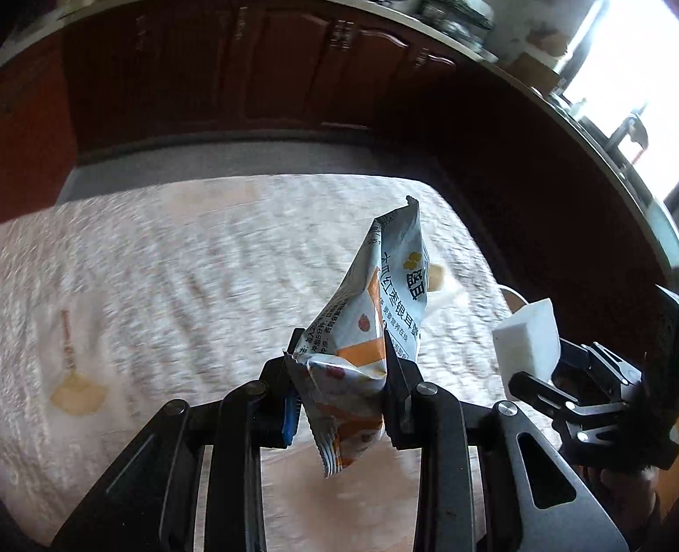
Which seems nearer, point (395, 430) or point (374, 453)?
point (395, 430)

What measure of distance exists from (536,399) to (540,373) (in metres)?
0.020

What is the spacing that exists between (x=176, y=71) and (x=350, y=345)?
1242 mm

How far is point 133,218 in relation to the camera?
22.9cm

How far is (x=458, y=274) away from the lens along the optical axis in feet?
1.100

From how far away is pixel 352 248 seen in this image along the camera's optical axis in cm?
30.1

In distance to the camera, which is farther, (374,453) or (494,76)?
(494,76)

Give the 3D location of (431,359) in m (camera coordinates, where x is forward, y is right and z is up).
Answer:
(0.256, 0.094, -0.085)

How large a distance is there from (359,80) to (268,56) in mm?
467

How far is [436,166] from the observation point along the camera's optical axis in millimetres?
1592

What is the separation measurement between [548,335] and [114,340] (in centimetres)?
34.5

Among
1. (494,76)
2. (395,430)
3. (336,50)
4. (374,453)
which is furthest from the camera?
(494,76)

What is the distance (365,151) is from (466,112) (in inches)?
26.54

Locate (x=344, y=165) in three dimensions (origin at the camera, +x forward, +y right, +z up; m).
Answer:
(1.325, 0.028, 0.572)

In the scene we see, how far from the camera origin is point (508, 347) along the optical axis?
14.5 centimetres

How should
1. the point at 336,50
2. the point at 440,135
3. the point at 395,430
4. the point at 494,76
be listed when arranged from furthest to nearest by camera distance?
the point at 440,135 > the point at 494,76 > the point at 336,50 > the point at 395,430

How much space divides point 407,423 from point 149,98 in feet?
4.351

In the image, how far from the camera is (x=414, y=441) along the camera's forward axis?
0.065 metres

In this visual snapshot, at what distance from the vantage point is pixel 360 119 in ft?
4.271

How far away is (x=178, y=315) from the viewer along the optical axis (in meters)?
0.203

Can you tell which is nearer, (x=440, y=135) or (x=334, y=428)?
(x=334, y=428)

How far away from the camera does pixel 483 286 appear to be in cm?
33.0

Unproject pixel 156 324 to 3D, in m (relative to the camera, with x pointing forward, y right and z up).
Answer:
(0.190, -0.155, -0.041)
